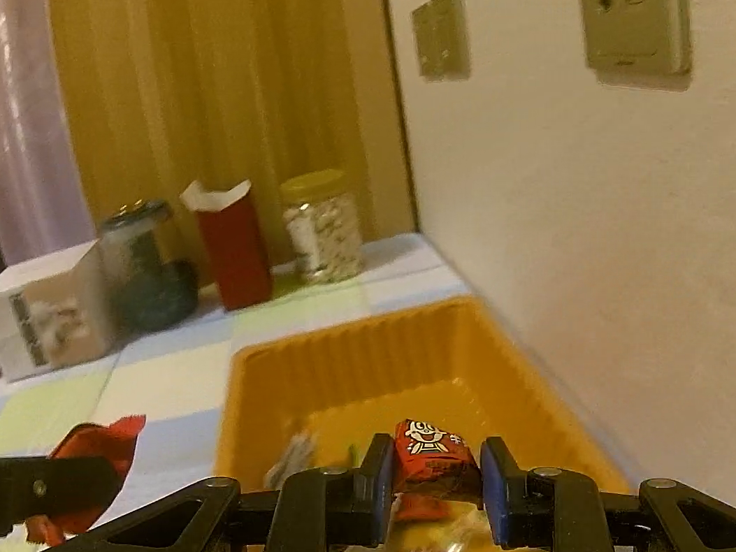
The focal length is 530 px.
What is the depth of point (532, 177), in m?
0.395
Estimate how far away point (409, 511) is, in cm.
31.6
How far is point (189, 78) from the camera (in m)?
0.634
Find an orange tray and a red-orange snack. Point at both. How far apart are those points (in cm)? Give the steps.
Orange tray: at (440, 365), depth ≈ 45.4 cm
Red-orange snack: at (437, 462), depth ≈ 13.2 cm
Difference in the image plane ≈ 0.3 cm
Depth difference = 45.4 - 13.2 = 32.2 cm
Total distance = √(difference in the image plane² + depth difference²) = √(0.3² + 32.2²) = 32.2 cm
